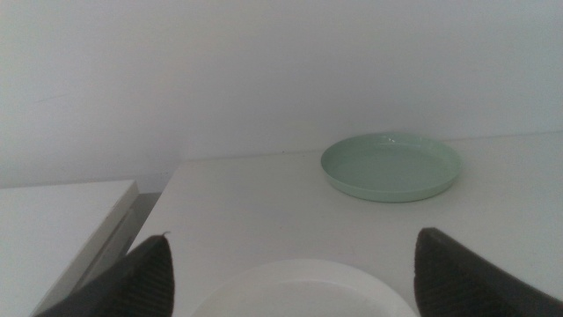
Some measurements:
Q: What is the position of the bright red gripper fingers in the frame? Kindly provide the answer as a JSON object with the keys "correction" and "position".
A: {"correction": "The gripper fingers are dark, not bright red.", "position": "at the lower left and lower right of the frame"}
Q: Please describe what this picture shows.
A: The picture shows a pale green round dish and a white round dish on a white surface in front of a plain wall, with two dark gripper fingers at the lower edge.
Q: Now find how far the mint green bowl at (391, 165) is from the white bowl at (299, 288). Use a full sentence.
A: The segment joining the white bowl at (299, 288) and the mint green bowl at (391, 165) has a length of 27.0 cm.
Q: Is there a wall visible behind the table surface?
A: Yes, there is.
